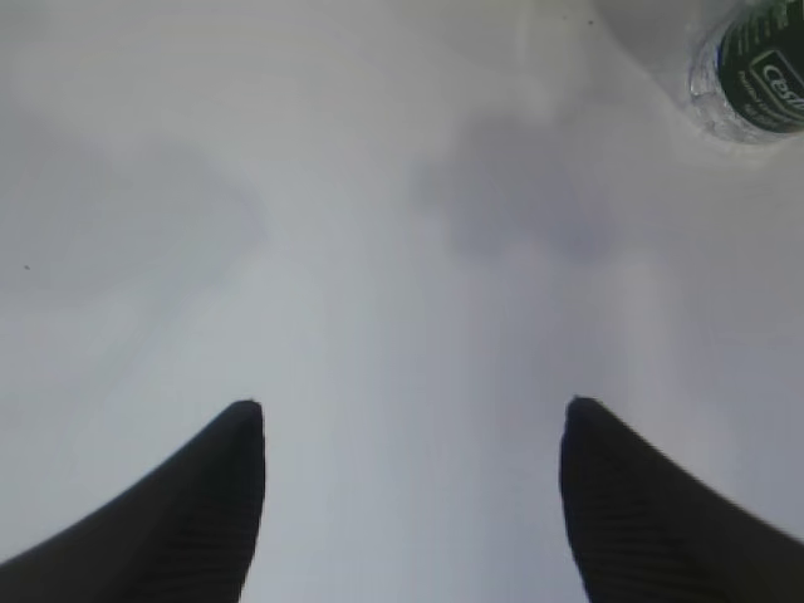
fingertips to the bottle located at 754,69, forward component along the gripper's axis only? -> approx. 6 inches
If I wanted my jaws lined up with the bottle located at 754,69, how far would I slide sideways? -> 5 inches to the right
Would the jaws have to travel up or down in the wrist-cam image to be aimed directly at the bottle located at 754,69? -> up
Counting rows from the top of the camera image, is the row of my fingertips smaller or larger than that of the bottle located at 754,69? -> larger
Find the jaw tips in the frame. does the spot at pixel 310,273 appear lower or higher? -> higher
